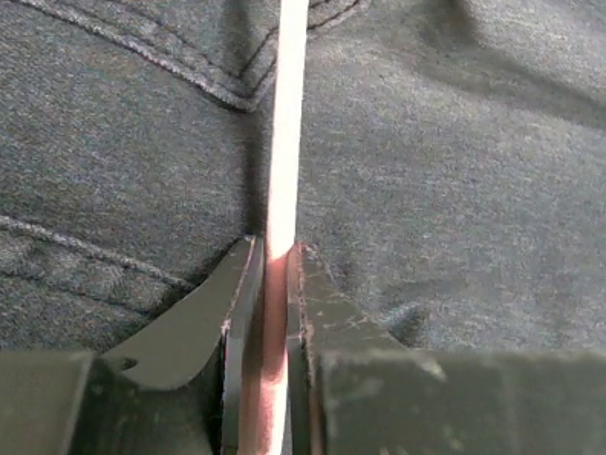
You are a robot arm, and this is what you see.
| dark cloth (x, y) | column 34, row 85 |
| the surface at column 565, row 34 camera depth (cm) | 20.5 |
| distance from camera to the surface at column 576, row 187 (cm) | 22.2 |
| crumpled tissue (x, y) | Not in this picture. |
